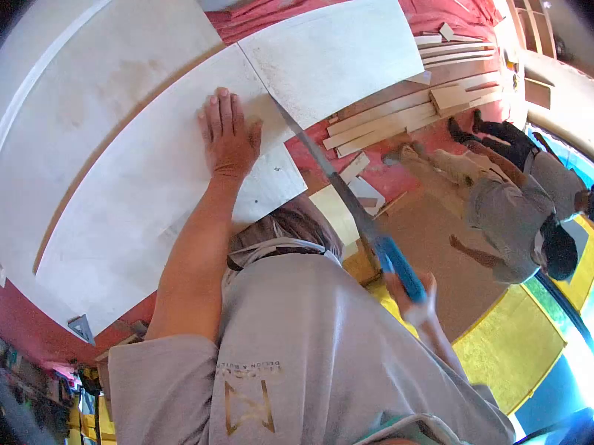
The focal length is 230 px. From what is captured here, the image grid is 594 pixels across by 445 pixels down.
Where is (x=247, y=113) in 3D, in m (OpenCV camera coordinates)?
(-0.101, -0.223, 0.421)

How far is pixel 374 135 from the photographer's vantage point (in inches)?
57.26

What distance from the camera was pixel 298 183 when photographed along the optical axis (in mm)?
581

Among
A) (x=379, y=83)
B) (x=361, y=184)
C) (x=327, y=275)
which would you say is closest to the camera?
(x=327, y=275)

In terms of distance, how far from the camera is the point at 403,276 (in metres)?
0.32

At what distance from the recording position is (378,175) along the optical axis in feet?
5.40

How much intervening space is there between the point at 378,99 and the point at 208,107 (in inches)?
51.93

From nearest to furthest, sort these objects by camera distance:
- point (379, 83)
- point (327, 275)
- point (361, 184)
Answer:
point (327, 275), point (379, 83), point (361, 184)

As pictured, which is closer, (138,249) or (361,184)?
(138,249)

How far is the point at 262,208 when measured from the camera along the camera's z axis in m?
0.59

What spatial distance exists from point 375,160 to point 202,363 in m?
1.66

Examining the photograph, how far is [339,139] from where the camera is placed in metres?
1.38

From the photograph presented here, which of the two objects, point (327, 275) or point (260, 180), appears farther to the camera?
point (260, 180)

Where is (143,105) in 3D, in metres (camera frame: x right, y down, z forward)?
(-0.313, -0.241, 0.342)

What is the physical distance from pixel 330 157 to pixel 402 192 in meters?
0.78

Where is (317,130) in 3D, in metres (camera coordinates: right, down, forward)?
(0.127, -0.565, 1.316)

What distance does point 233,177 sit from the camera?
452mm

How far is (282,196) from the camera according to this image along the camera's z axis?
1.926 ft

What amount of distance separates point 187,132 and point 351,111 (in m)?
1.20

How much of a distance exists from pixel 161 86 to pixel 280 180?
0.36 metres

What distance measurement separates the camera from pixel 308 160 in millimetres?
1426

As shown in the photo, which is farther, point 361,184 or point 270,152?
point 361,184

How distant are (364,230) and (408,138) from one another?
81.9 cm
